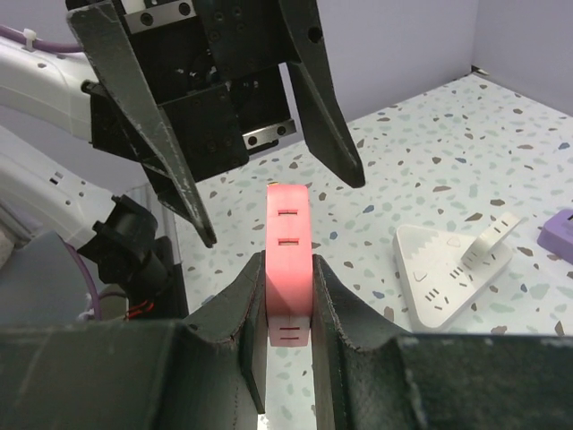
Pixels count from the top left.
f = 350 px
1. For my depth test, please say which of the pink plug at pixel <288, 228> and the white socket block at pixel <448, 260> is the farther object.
The white socket block
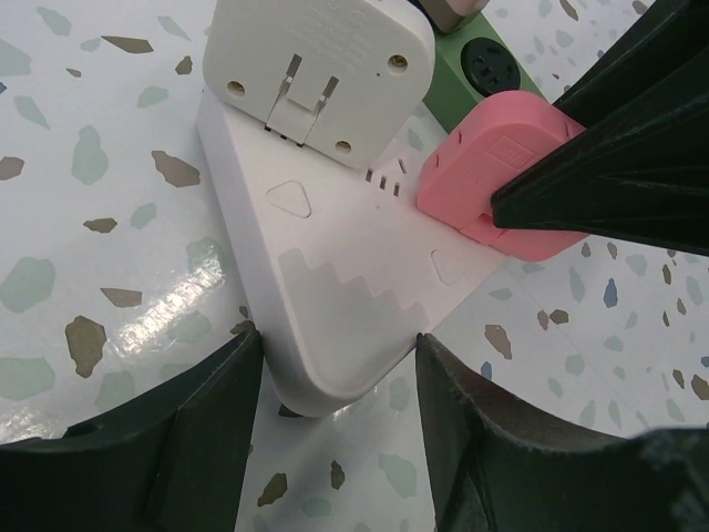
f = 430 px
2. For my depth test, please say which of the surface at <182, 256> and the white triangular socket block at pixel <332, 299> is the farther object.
The surface at <182, 256>
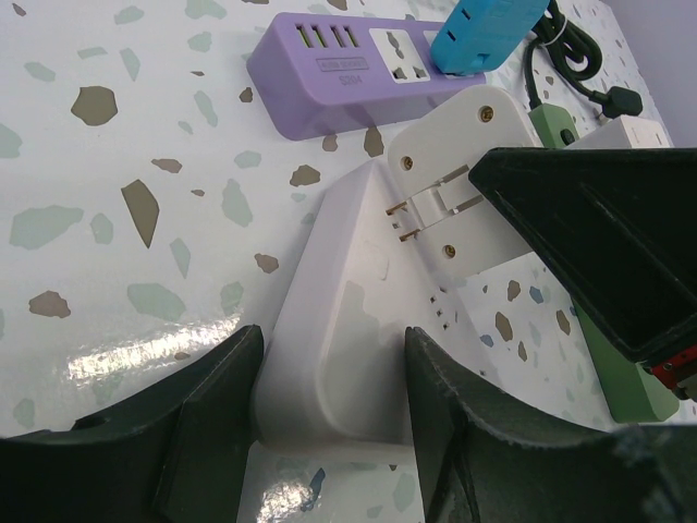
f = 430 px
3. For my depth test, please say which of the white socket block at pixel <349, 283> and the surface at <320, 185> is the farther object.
The surface at <320, 185>
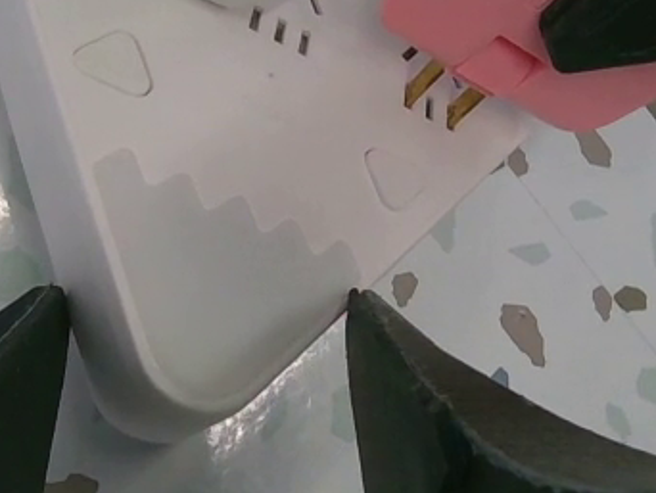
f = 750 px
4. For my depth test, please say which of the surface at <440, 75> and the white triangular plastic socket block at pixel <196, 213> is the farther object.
The surface at <440, 75>
